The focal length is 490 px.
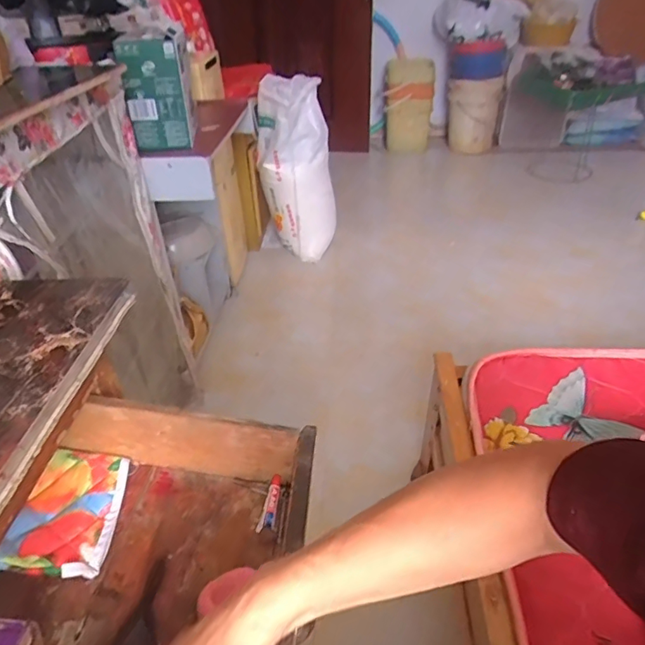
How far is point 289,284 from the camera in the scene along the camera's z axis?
79.24 inches

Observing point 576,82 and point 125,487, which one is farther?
point 576,82

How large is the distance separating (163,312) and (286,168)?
2.983 feet

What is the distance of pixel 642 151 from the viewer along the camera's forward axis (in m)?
2.012

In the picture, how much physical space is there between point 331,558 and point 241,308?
4.851ft

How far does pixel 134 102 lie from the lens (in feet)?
3.427

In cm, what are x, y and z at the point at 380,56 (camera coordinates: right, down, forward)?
(28.0, -128.5, 236.2)

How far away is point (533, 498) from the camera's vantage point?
318 millimetres

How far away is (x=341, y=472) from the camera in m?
1.277

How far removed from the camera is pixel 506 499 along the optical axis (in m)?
0.319

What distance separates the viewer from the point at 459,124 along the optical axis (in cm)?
237.4

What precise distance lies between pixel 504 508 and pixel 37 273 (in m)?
0.674

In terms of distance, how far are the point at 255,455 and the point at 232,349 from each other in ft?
3.730

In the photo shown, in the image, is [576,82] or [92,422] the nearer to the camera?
[92,422]

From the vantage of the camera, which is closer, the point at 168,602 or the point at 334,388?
the point at 168,602

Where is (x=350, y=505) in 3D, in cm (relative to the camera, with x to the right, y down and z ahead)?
(7.2, 47.8, 127.7)

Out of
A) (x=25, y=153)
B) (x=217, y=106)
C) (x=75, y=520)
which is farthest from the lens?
(x=217, y=106)

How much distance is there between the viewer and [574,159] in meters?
2.116

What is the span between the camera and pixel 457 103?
7.434ft

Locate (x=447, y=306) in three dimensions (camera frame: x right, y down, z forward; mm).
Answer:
(425, -53, 1672)

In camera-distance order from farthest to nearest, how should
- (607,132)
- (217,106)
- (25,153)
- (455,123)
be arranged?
1. (455,123)
2. (607,132)
3. (217,106)
4. (25,153)

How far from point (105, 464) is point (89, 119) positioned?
59.9 cm

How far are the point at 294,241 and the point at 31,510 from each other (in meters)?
1.623
